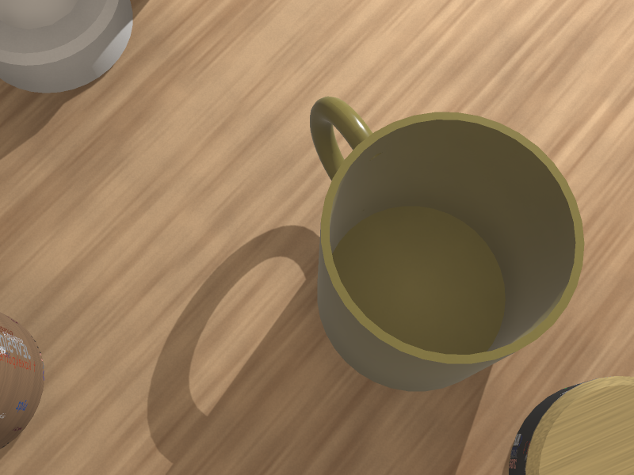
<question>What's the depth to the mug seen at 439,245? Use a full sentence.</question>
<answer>The scene depth at the mug seen at 439,245 is 35.2cm.</answer>
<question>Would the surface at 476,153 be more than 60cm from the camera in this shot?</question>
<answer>no</answer>
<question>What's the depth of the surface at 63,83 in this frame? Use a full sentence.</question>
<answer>Seen from the camera, the surface at 63,83 lies at a depth of 36.6cm.</answer>
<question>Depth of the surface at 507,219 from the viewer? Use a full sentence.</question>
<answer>From the look of it, the surface at 507,219 is 31.6cm from the camera.</answer>
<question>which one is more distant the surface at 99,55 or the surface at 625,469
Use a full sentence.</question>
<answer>From the camera's viewpoint, the farther of the surface at 99,55 and the surface at 625,469 is the surface at 99,55.</answer>
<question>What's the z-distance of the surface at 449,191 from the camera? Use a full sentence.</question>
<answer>Measured from the camera, the surface at 449,191 is 33.2cm away.</answer>
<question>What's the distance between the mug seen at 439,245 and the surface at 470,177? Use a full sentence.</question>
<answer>The 3D distance between the mug seen at 439,245 and the surface at 470,177 comes to 5.0cm.</answer>
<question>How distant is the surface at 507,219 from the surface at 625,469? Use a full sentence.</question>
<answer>The direct distance between the surface at 625,469 and the surface at 507,219 works out to 10.9cm.</answer>
